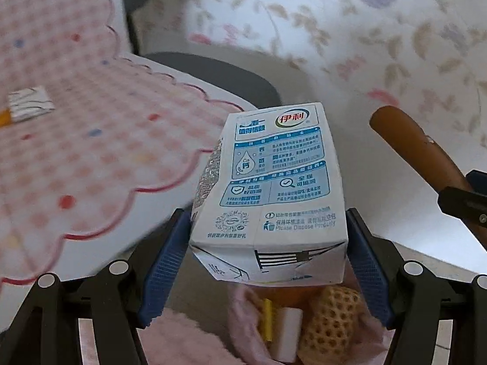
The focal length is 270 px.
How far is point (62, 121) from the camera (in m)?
0.27
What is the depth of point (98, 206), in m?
0.19
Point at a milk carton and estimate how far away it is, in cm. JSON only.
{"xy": [268, 211], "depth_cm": 11.0}
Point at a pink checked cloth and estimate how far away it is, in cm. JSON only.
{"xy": [151, 124], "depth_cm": 28.3}
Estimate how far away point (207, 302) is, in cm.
51.9
